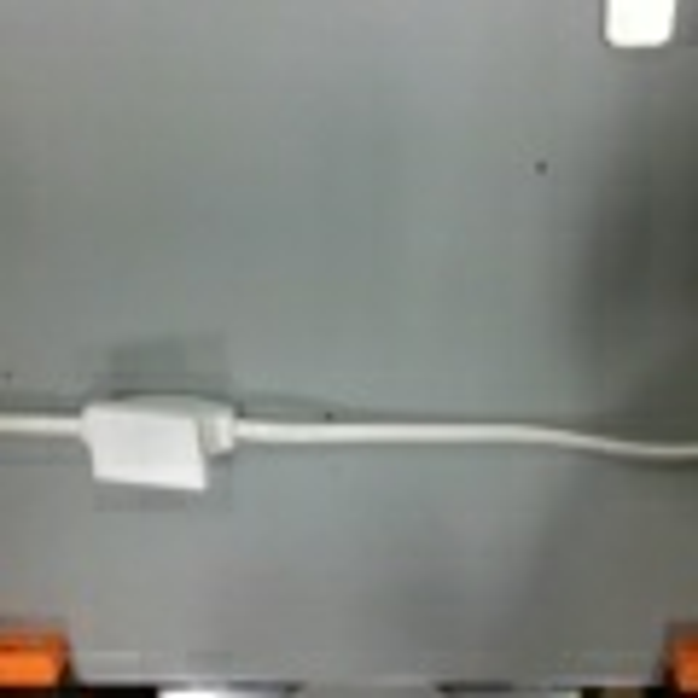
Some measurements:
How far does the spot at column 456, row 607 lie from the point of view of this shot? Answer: 380 mm
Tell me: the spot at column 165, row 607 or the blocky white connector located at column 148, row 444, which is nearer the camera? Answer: the blocky white connector located at column 148, row 444
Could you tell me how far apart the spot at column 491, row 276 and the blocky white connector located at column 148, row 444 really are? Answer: 141 mm
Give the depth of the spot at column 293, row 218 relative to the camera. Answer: 322 mm
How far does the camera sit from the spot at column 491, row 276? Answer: 329 mm
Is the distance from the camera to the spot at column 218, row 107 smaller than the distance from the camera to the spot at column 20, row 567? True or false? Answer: true
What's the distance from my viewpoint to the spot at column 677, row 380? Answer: 340 mm
